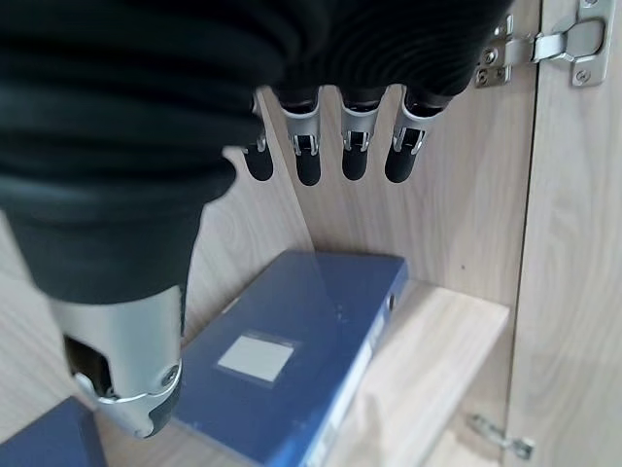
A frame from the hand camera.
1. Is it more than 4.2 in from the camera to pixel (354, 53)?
No
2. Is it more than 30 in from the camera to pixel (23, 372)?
No
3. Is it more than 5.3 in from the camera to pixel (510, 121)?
Yes
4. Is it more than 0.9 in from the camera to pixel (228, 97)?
Yes
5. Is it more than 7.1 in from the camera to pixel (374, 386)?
Yes
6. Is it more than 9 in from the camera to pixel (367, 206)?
Yes
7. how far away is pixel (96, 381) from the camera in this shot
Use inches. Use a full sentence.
The camera is separated from pixel (96, 381) by 2.5 in.
